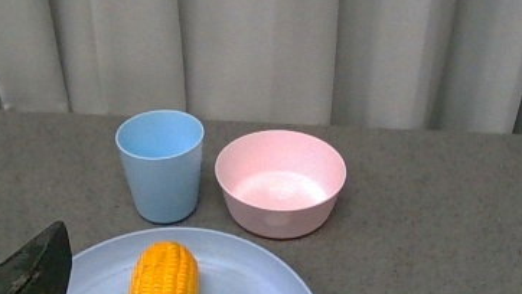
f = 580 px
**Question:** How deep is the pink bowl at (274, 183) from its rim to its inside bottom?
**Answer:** 4.2 cm

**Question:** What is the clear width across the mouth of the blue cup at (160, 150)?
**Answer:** 6.9 cm

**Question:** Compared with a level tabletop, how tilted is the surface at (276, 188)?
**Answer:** 9 deg

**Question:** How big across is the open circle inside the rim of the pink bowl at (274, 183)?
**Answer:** 10.9 cm

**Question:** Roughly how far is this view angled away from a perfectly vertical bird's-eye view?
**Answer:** 56 deg

